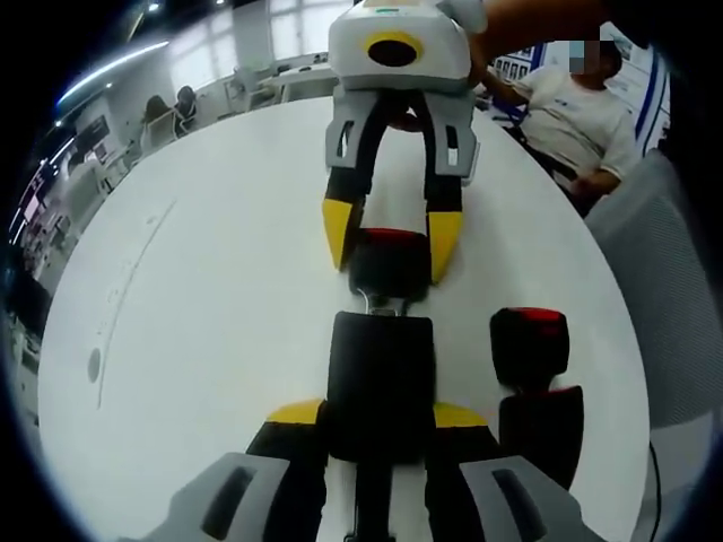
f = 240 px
camera range to point (399, 236) (centimeters): 15.3
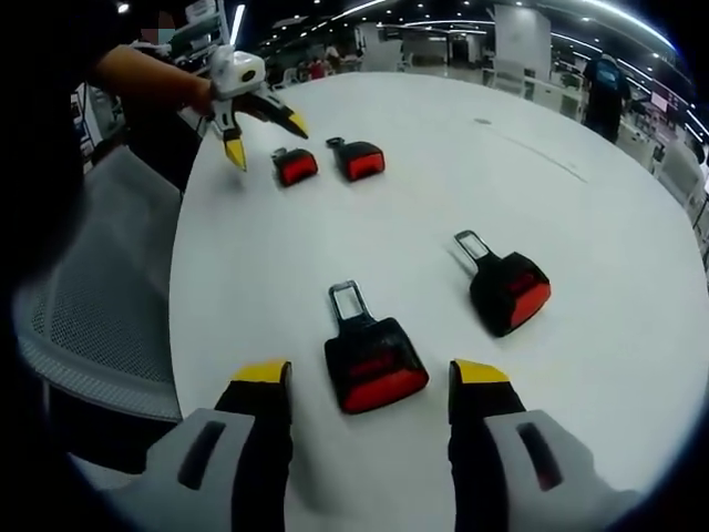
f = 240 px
camera range to point (443, 386) (centimeters): 12.7
